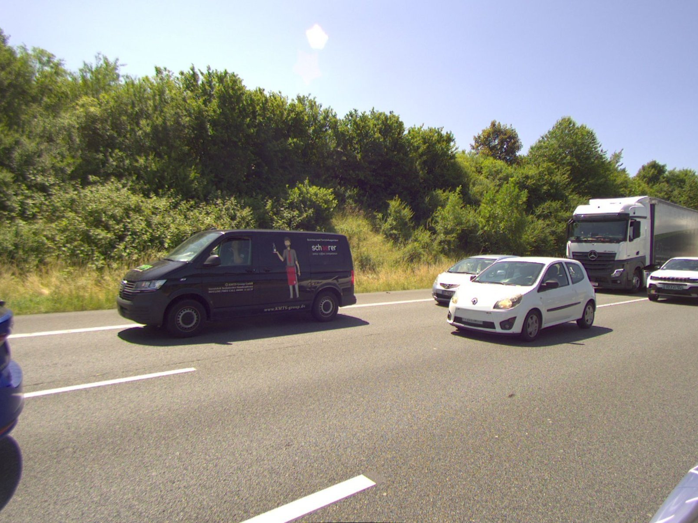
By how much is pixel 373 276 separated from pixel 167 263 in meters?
13.2

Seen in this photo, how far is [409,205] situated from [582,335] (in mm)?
25091

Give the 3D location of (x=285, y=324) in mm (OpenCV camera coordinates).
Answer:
(-1294, 1250, 8904)

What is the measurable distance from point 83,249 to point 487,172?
32.0 meters

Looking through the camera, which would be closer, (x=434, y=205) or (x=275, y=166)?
(x=275, y=166)

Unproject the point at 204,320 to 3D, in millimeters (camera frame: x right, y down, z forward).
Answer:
(-2577, 1007, 7776)

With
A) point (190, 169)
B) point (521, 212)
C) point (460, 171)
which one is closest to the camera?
point (190, 169)

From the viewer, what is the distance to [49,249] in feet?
47.5

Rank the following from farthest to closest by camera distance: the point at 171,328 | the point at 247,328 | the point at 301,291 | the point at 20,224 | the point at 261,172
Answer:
the point at 261,172 → the point at 20,224 → the point at 301,291 → the point at 247,328 → the point at 171,328

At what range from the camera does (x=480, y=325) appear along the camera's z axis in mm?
7753

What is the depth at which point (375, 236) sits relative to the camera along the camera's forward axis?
2560cm

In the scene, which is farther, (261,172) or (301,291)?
(261,172)

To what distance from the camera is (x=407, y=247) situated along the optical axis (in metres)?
24.4

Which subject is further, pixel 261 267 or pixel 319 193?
pixel 319 193

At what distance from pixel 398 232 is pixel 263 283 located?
19.2 metres

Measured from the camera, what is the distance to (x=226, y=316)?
26.4 ft

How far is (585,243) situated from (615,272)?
5.52 feet

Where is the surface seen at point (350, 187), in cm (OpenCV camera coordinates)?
(12, -500, 3017)

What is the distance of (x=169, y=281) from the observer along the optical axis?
24.3 ft

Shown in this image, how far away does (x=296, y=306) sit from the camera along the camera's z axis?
29.5 feet

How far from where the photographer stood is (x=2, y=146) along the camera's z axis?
16.5 meters

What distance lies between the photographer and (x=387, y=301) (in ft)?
43.0

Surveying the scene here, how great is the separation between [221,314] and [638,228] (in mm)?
16587
